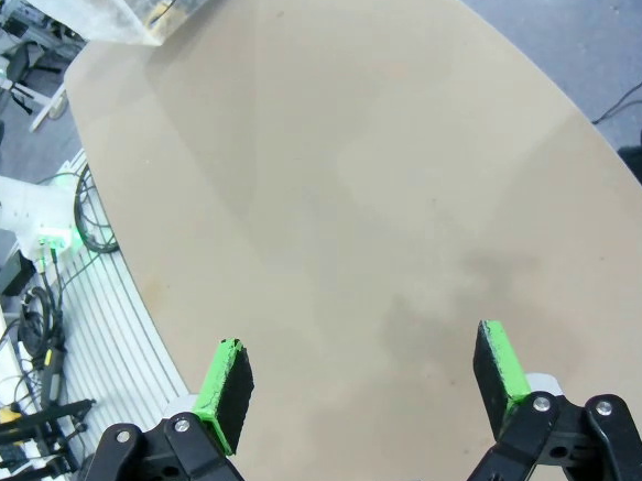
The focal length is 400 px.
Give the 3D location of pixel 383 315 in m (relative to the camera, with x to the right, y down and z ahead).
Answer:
(0.068, 0.080, 0.420)

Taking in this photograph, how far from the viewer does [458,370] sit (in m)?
0.387

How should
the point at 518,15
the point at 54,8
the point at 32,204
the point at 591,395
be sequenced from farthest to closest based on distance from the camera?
the point at 518,15 → the point at 32,204 → the point at 54,8 → the point at 591,395

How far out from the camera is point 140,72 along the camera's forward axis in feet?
1.969

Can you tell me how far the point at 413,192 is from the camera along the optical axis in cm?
42.7

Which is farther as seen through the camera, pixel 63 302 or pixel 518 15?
pixel 518 15

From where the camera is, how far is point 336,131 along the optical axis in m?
0.466

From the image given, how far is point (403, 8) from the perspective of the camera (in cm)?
45.9

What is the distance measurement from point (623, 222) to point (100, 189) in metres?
0.742

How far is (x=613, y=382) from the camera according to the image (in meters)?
0.327

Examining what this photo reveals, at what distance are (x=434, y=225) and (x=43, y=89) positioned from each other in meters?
3.170

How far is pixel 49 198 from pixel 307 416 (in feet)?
2.426

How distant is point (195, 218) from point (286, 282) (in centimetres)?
16.0

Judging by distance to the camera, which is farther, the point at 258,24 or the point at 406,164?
the point at 258,24

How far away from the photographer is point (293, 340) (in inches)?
17.72

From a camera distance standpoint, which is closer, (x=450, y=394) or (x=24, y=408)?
(x=450, y=394)

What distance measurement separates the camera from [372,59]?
0.463 metres

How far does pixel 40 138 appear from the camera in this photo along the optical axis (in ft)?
7.406

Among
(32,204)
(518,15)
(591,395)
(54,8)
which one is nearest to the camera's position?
(591,395)

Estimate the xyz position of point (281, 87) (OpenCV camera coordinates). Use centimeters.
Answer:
(-5.2, -20.3, 50.0)

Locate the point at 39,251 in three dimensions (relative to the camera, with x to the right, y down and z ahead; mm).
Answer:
(-643, 23, 751)

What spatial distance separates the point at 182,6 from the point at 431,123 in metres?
0.435

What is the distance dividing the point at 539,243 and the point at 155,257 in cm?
48.8
